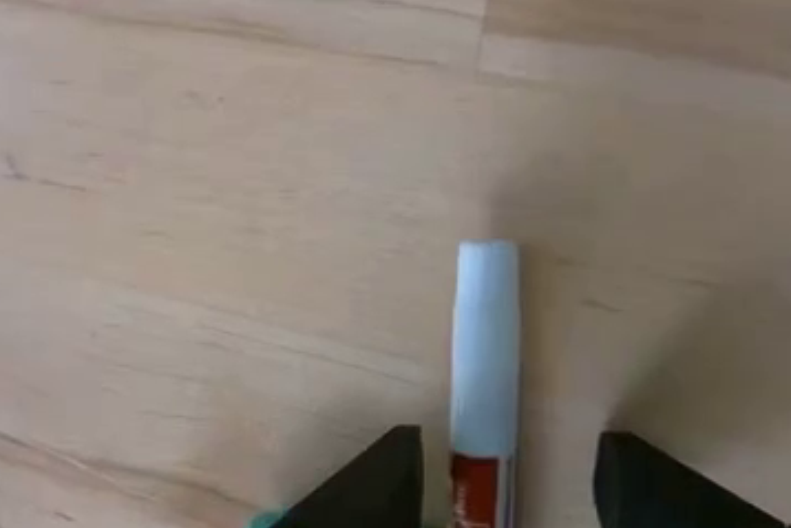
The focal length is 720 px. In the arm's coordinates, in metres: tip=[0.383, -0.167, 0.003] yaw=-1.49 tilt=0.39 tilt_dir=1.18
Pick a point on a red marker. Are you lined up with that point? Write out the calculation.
Red marker: at (482, 489)
Spot straight below the gripper: (526, 467)
Offset right in the picture ≈ -0.003 m
Offset up in the picture ≈ 0.000 m
Picture right, in the arm's axes = (cos(yaw), sin(yaw)) = (cos(-1.49), sin(-1.49)) = (0.081, -0.997)
Picture up, in the arm's axes = (-sin(yaw), cos(yaw)) = (0.997, 0.081)
Move = offset right · picture right + offset up · picture up = -0.003 · (0.081, -0.997) + 0.000 · (0.997, 0.081) = (0.000, 0.003) m
Goal = tip + move = (0.383, -0.167) + (0.000, 0.003) = (0.383, -0.164) m
Distance to move = √(0.000² + 0.003²) = 0.003 m
Lined up (within 0.02 m)? 0.003 < 0.02, so yes
